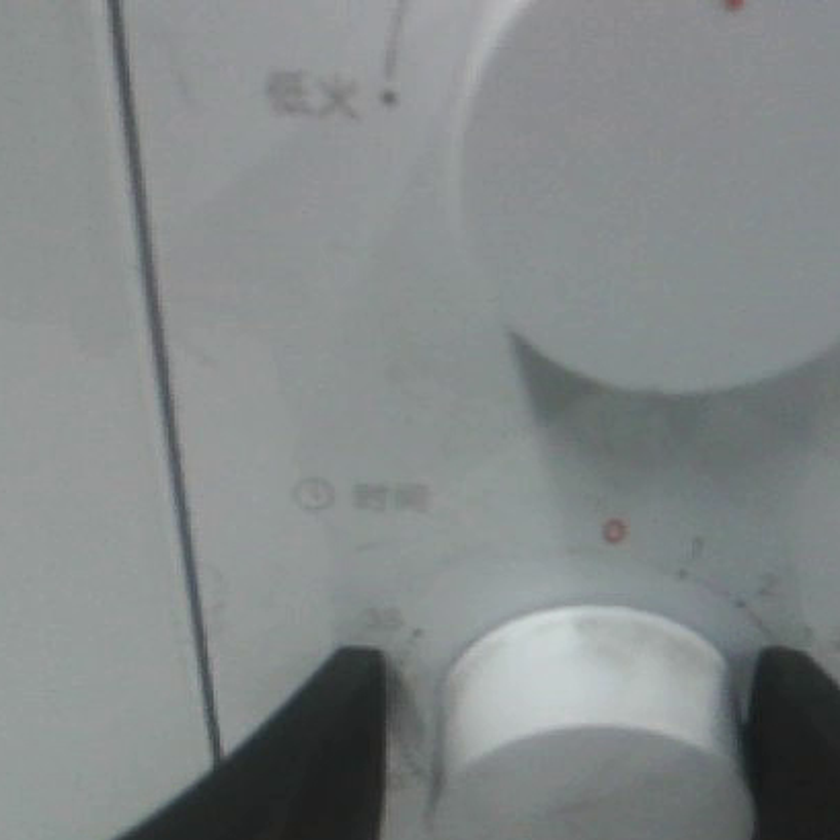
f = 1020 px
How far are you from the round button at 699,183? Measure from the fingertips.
The gap is 6.9 cm.

